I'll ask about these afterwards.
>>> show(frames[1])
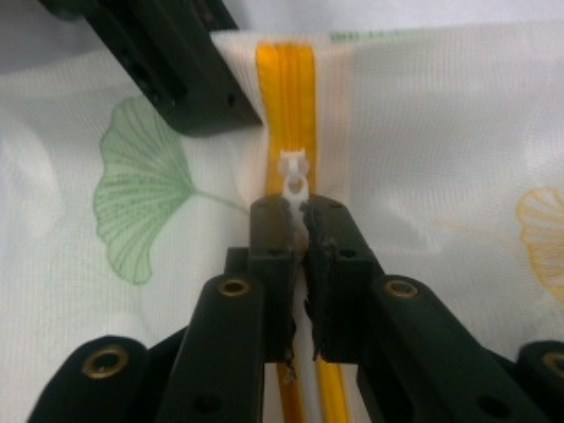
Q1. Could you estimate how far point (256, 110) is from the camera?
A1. 10.5 centimeters.

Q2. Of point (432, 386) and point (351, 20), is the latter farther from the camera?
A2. Yes.

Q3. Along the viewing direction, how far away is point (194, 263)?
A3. 10.0 centimeters.

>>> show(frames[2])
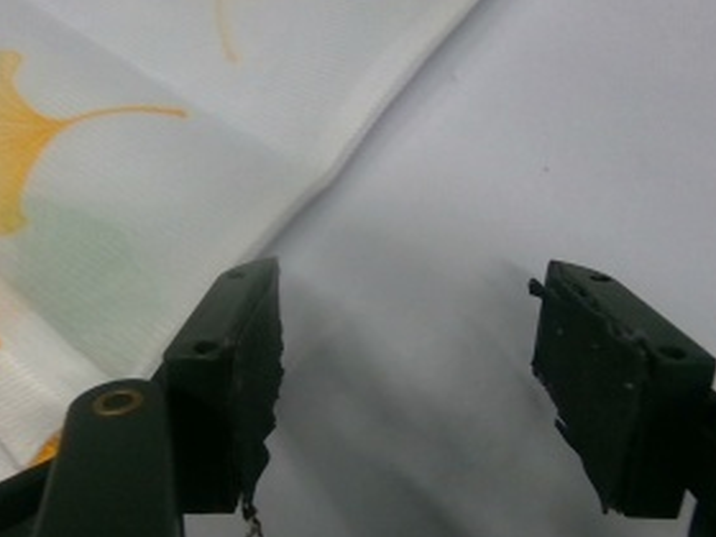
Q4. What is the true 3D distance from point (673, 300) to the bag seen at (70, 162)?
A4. 15.6 centimeters.

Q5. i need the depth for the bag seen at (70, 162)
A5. 14.6 centimeters.

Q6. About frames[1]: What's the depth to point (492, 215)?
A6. 12.0 centimeters.

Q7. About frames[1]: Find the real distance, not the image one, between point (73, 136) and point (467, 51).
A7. 13.1 centimeters.

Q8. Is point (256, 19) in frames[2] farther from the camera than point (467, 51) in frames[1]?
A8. Yes.

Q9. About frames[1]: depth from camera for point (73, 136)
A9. 11.9 centimeters.

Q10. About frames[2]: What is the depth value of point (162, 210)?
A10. 14.1 centimeters.

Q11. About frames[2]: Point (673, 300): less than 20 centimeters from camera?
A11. Yes.

